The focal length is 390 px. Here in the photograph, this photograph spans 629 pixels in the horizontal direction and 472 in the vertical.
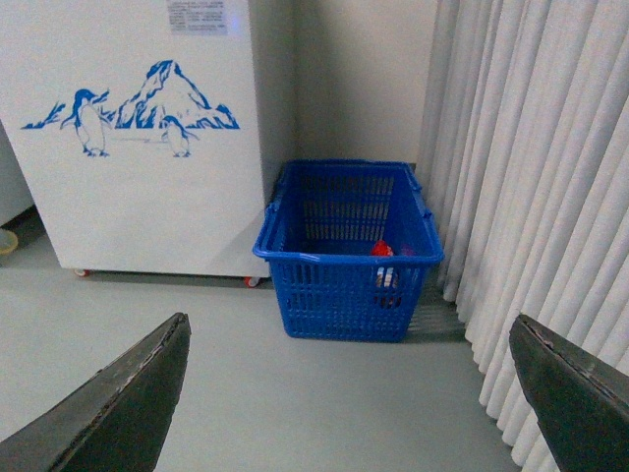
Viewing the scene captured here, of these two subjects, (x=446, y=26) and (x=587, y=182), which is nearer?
(x=587, y=182)

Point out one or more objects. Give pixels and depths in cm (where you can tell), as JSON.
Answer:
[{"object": "basket", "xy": [324, 294], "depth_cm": 77.7}, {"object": "drink", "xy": [382, 250]}]

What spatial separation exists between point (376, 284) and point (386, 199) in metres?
0.369

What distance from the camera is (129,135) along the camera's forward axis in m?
0.762

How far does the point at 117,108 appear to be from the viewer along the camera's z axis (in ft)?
2.415

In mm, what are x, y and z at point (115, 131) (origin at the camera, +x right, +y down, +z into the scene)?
(-389, -214, 759)

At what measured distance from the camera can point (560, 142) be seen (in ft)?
1.576

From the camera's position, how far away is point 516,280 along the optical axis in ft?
2.004

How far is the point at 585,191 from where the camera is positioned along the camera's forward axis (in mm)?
446

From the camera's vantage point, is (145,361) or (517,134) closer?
(145,361)

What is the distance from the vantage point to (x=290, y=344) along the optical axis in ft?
2.739

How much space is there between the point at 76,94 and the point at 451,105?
767 mm

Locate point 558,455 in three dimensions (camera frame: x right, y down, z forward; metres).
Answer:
(0.054, 0.048, 0.086)

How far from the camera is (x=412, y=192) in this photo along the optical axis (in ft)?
2.835

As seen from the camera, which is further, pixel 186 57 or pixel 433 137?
pixel 433 137

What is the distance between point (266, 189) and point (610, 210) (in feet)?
2.007

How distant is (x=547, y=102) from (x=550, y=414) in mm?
520

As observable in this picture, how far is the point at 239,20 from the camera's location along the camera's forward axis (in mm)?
657
